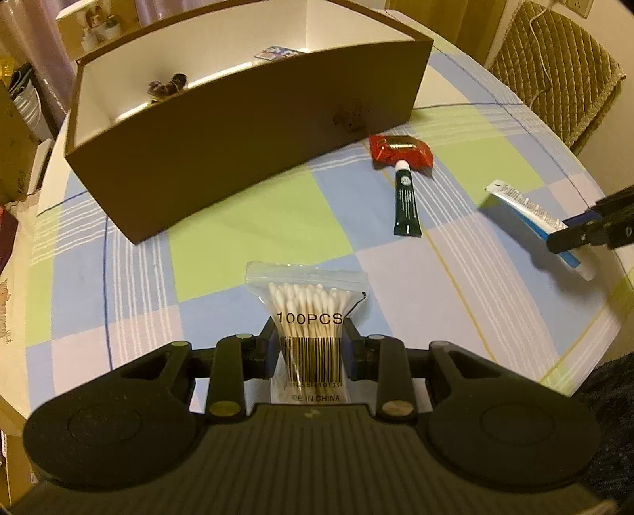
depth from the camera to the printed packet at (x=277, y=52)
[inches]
The camera is 13.7 inches from the printed packet at (x=277, y=52).
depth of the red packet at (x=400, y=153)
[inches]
The camera is 10.7 inches from the red packet at (x=400, y=153).
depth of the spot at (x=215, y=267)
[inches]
The camera is 9.0 inches from the spot at (x=215, y=267).
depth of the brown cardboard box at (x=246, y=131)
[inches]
The camera is 8.4 inches from the brown cardboard box at (x=246, y=131).
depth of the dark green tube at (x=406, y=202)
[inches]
The camera is 9.9 inches from the dark green tube at (x=406, y=202).
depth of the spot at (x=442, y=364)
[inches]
The camera is 3.1 inches from the spot at (x=442, y=364).
